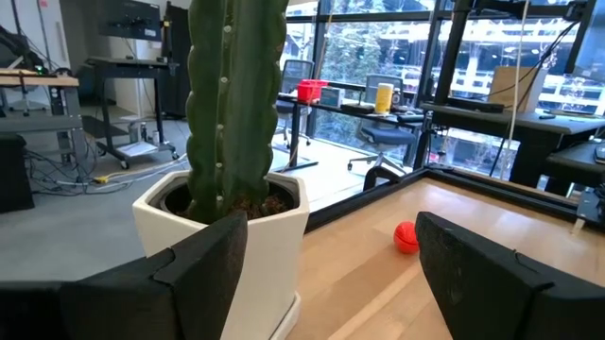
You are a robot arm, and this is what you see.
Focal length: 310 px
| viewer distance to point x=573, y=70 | 70.5 cm |
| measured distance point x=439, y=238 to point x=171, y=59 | 369.2 cm |
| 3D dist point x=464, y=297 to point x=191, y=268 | 6.8 cm |
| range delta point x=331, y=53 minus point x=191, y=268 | 393.1 cm |
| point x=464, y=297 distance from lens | 7.8 cm |
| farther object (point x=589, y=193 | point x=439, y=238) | point x=589, y=193 |
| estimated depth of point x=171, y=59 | 324.4 cm |
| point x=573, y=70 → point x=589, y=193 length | 28.7 cm |
